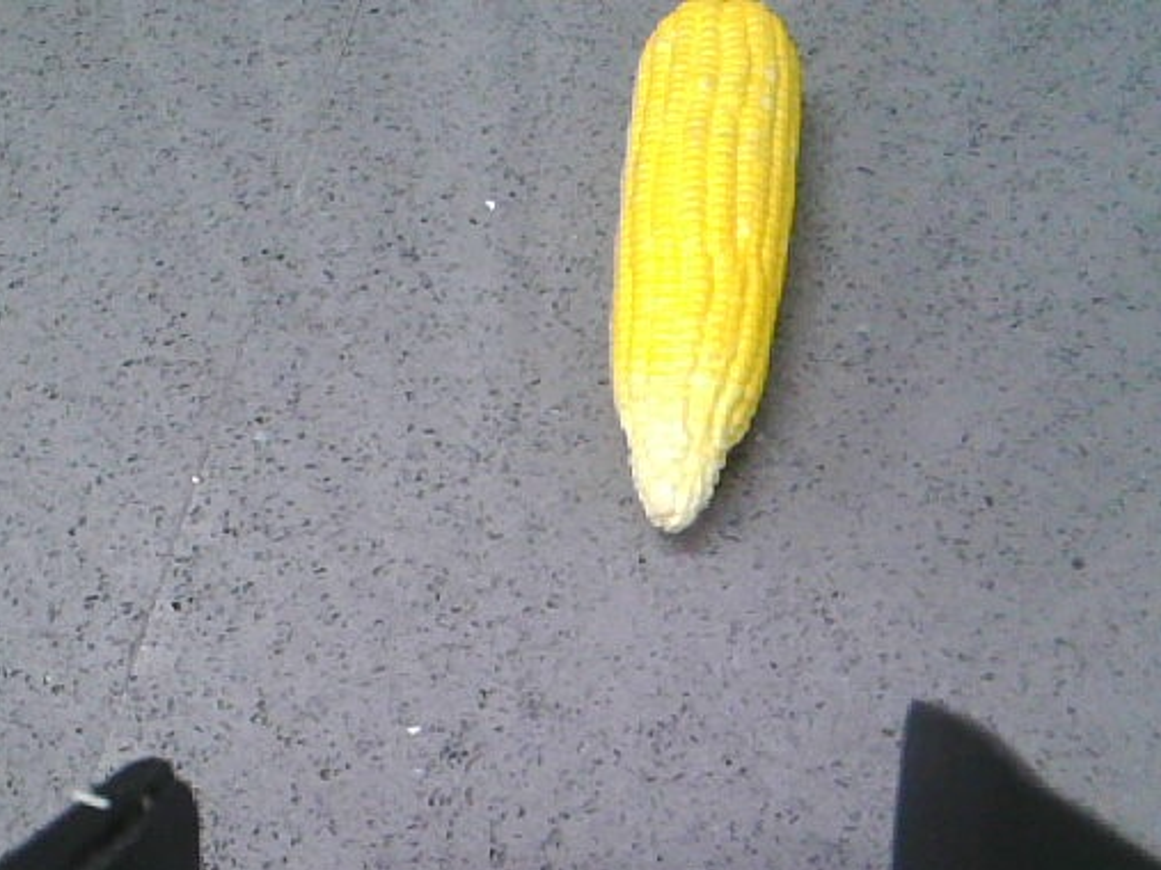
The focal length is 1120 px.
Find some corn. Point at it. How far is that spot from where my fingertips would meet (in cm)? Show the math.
Where the fingertips would meet: pixel (562, 832), depth: about 11.7 cm
Corn: pixel (720, 85), depth: about 32.8 cm
Forward = object depth - fingertip depth = 32.8 - 11.7 = 21.1 cm
Right of the fingertips: about 5.1 cm
Down from the fingertips: about -15.8 cm
Distance = sqrt(forward^2 + right^2 + down^2) = sqrt(21.1^2 + 5.1^2 + (-15.8)^2) = 26.8 cm
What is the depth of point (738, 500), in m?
0.31
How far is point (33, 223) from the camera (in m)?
0.36
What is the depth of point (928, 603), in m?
0.29
